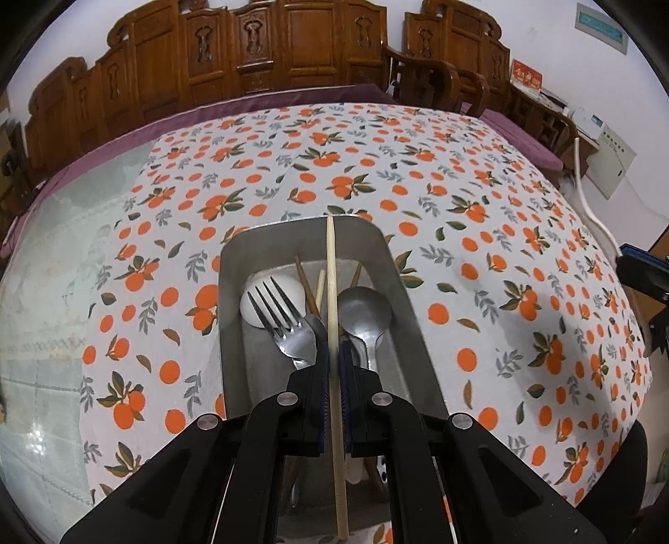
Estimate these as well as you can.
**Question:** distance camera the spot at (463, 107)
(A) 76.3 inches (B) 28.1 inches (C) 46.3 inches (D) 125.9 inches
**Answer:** B

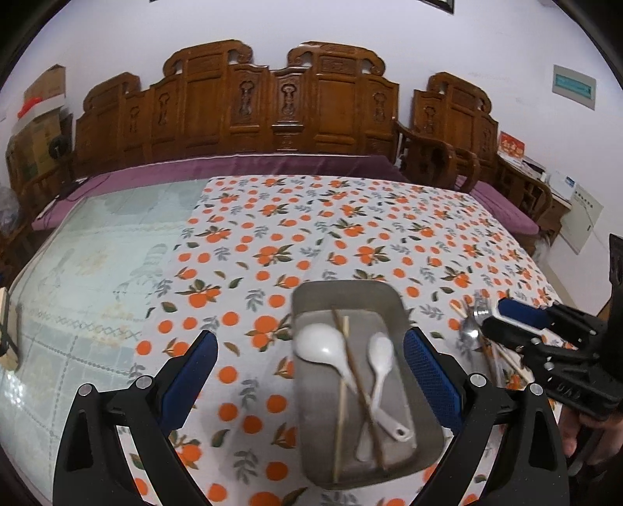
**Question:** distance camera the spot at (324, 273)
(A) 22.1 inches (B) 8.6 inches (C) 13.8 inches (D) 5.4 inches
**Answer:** C

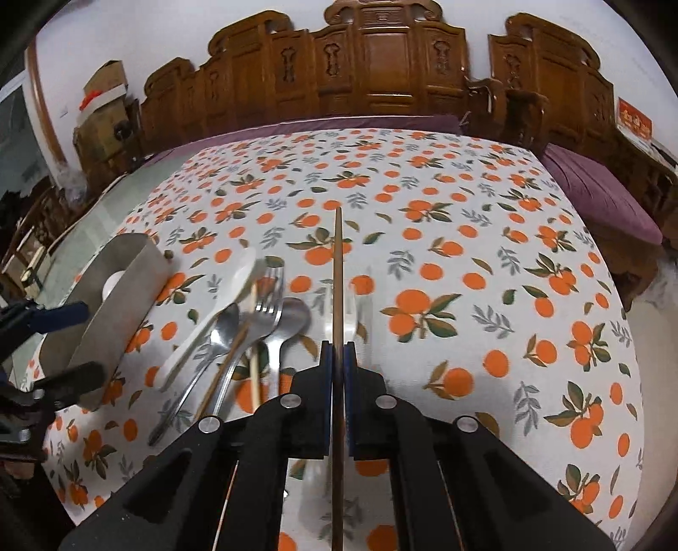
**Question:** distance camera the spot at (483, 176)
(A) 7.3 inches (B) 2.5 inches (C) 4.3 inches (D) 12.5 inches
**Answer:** D

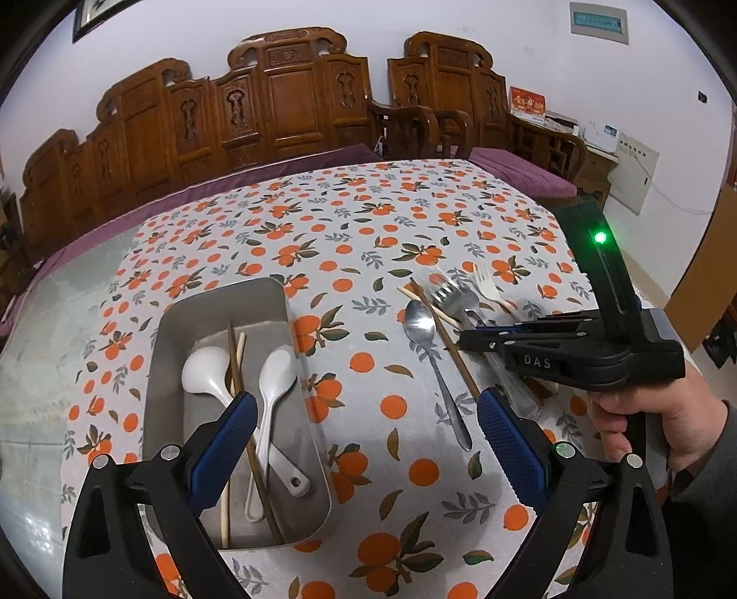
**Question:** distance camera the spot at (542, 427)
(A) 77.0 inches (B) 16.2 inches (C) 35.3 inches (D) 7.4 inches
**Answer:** D

